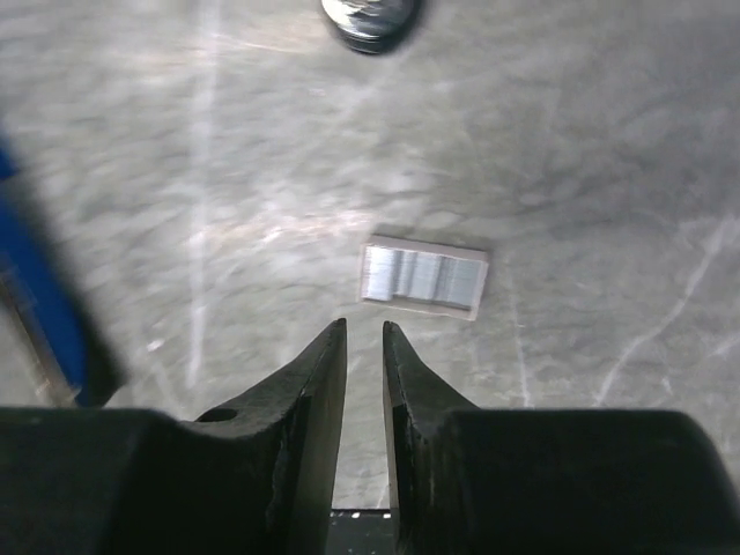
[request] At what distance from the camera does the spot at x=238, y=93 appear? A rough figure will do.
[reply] 194 millimeters
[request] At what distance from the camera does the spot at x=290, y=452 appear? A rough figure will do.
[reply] 64 millimeters
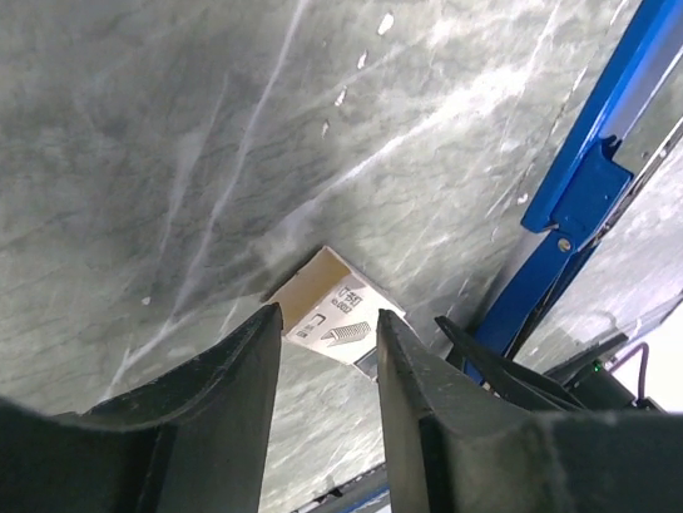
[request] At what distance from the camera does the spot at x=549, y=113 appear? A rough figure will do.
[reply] 186 millimeters
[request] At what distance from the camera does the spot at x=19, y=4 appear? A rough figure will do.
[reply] 78 millimeters
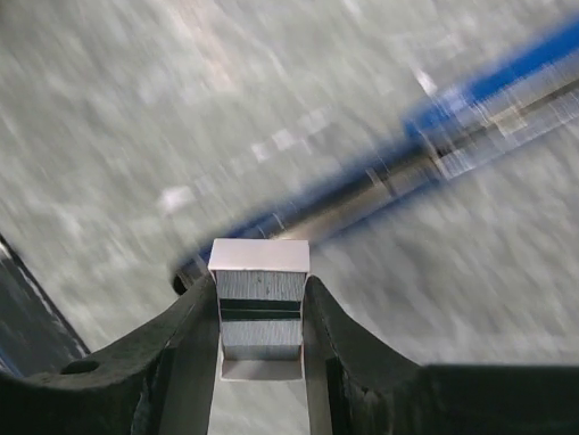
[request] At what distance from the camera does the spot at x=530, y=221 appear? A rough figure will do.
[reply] 217 millimeters
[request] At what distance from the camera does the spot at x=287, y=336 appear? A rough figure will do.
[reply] 148 millimeters
